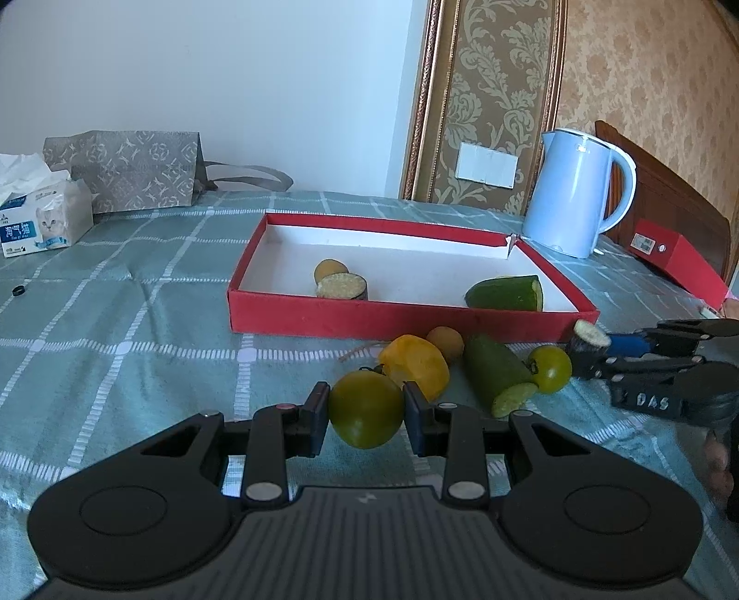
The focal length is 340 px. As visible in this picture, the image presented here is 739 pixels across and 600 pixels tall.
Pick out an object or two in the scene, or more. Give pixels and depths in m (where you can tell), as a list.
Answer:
- small round fruit [446,339]: 0.229 m
- small black ring [17,290]
- light blue kettle [575,213]: 0.535 m
- red carton [670,254]
- grey bag [134,171]: 0.411 m
- tissue pack [42,222]

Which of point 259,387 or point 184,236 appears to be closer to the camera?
point 259,387

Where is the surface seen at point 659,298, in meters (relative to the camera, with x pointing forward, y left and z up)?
(0.458, -0.529, 0.015)

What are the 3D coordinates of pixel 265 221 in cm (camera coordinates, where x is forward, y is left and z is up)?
(36.6, 11.3, 9.6)

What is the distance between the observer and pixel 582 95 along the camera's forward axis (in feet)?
2.522

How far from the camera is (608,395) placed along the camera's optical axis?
223mm

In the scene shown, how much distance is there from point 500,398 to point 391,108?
0.770 meters

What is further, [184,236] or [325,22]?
[325,22]

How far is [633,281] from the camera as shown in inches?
20.39

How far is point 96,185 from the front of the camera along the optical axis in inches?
15.08

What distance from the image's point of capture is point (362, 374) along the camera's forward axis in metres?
0.140

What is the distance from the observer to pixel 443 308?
0.237m

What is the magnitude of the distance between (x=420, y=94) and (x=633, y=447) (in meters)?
0.741

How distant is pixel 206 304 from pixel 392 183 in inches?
25.15

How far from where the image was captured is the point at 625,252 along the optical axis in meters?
0.726

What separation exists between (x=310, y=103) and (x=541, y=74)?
0.610m

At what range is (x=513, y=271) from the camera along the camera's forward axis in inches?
15.85

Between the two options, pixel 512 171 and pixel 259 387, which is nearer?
pixel 259 387
